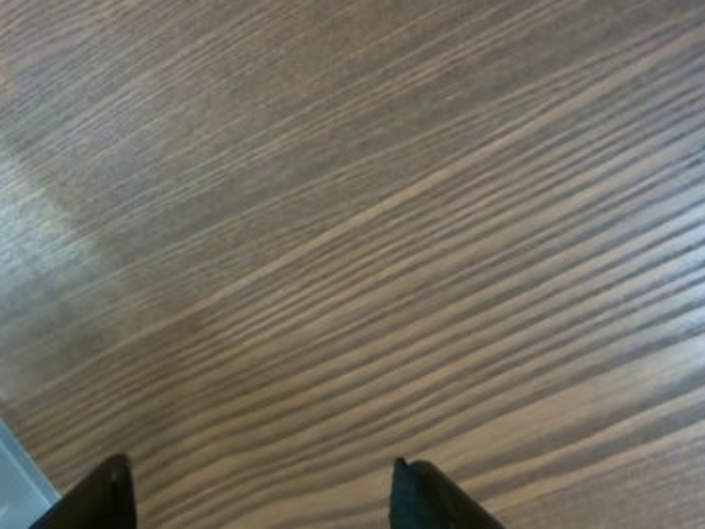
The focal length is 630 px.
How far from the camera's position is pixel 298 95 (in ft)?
0.806

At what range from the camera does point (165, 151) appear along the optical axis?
25.4 centimetres

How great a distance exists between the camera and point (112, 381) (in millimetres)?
283

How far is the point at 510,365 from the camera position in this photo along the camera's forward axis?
0.270m

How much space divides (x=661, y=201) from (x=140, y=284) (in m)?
0.213

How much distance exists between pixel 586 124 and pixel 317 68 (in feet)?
0.337

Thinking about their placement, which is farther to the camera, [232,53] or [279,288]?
[279,288]

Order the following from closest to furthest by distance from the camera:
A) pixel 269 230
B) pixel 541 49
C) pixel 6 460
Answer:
pixel 541 49
pixel 269 230
pixel 6 460

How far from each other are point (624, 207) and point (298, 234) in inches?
4.97

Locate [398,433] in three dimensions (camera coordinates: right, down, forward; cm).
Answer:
(1.9, 7.4, 28.1)

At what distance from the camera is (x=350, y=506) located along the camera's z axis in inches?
11.52

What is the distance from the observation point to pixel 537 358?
268 millimetres

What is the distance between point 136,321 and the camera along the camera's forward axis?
0.275 metres

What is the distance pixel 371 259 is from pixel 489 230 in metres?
0.048

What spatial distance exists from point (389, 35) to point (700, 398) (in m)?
0.191

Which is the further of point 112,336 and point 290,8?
point 112,336

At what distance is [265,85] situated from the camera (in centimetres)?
24.5

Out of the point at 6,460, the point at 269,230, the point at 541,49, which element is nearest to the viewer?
the point at 541,49

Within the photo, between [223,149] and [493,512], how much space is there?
0.199 meters

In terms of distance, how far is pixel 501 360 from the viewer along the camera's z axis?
0.270m

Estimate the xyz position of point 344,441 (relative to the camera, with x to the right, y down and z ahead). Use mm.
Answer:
(-4, 79, 284)

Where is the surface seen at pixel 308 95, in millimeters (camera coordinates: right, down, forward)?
(-18, -67, 245)
